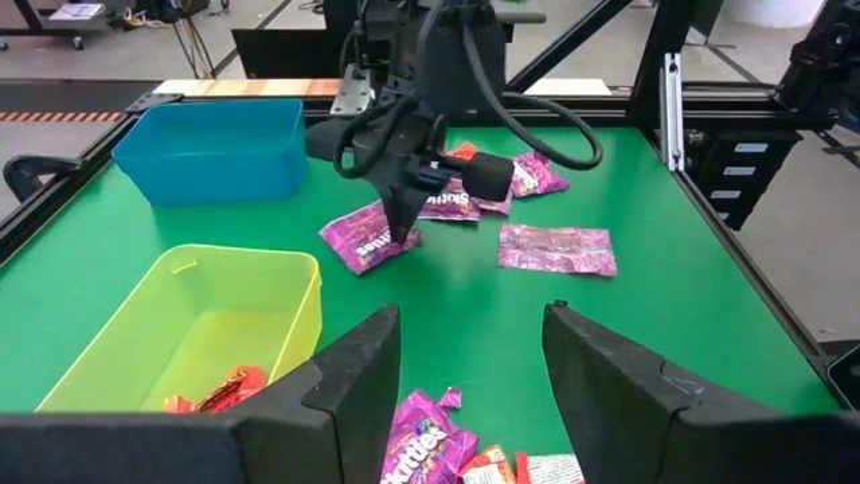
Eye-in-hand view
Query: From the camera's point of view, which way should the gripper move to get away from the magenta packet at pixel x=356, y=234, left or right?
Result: Right
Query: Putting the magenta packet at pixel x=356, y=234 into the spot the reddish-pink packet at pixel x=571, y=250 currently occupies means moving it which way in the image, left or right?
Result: Right
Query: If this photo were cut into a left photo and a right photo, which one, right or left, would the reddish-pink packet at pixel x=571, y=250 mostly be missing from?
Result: Left
